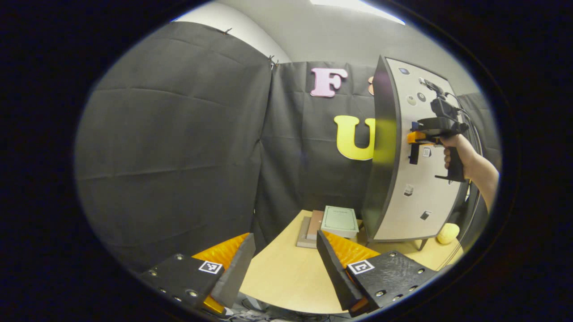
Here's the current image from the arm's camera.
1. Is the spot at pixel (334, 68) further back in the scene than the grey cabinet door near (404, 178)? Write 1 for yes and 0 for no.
1
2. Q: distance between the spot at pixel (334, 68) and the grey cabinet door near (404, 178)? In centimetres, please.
It's about 124.3 centimetres.
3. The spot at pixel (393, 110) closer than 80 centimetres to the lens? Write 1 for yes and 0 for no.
1
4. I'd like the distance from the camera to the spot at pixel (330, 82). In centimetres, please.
Estimated at 99.9 centimetres.
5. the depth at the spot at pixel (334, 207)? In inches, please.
It's about 33.9 inches away.
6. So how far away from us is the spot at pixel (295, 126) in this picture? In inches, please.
It's about 42.0 inches away.
